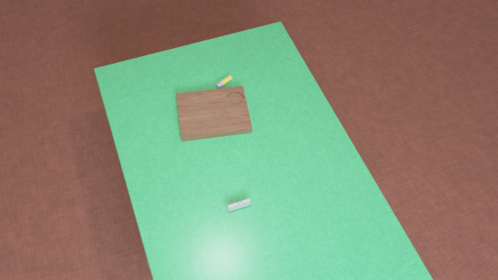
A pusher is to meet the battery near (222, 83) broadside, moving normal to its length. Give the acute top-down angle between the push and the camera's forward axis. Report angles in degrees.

44

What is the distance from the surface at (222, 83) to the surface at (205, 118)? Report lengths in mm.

132

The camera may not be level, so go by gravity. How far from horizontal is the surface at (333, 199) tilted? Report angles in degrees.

0

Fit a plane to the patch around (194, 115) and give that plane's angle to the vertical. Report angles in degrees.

90

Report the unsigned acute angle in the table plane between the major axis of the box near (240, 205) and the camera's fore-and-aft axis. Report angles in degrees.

65

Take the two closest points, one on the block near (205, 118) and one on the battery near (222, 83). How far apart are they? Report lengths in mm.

14

